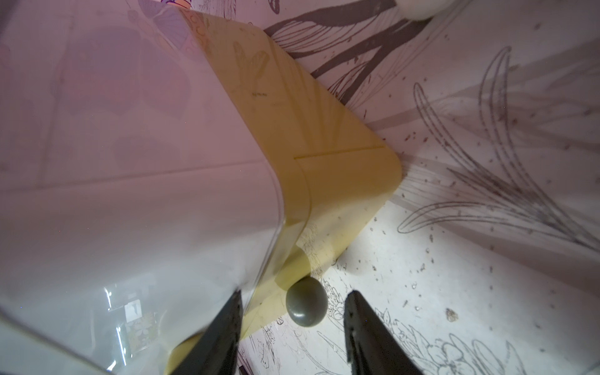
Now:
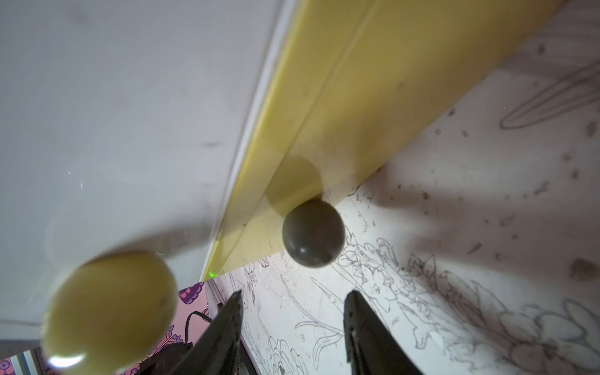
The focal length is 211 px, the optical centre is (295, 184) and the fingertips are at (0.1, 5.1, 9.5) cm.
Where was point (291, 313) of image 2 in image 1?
[306, 366]
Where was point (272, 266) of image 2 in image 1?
[286, 323]
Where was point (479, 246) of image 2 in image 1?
[406, 302]
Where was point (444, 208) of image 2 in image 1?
[385, 277]
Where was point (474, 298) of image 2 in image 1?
[413, 338]
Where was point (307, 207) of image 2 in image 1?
[300, 284]
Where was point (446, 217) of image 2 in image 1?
[387, 283]
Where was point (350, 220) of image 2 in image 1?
[336, 283]
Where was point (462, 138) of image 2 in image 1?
[383, 235]
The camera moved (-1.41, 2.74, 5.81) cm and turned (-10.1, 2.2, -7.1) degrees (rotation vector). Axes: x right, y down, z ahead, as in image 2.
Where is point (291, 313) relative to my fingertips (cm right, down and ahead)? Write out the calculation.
In image 1: (306, 366)
Lens distortion: small, but non-square pixels can throw off triangulation
Depth ≈ 21.0 cm
Right of the camera ≈ -0.4 cm
Down from the camera ≈ 12.0 cm
Offset = (right, down, depth) - fingertips = (-0.4, 12.0, 21.0) - (0.1, 5.1, 9.5) = (-0.5, 6.9, 11.5) cm
Between the fingers? no
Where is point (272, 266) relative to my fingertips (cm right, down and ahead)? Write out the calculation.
In image 1: (286, 323)
Lens distortion: small
Corrected for the turn = (286, 323) rotated by (10.1, -2.2, 7.1) degrees = (266, 273)
Shift in y = 273 - 266 = 7 px, too small to triangulate
Depth ≈ 23.1 cm
Right of the camera ≈ -2.5 cm
Down from the camera ≈ 8.4 cm
Offset = (right, down, depth) - fingertips = (-2.5, 8.4, 23.1) - (0.1, 5.1, 9.5) = (-2.6, 3.3, 13.6) cm
Between the fingers? no
